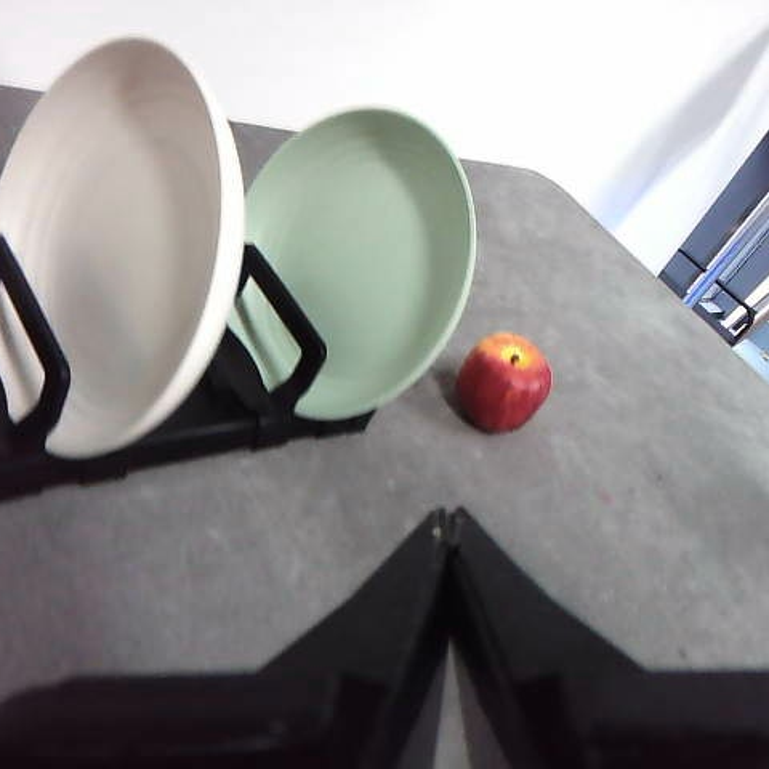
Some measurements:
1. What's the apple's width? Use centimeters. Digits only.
6.8
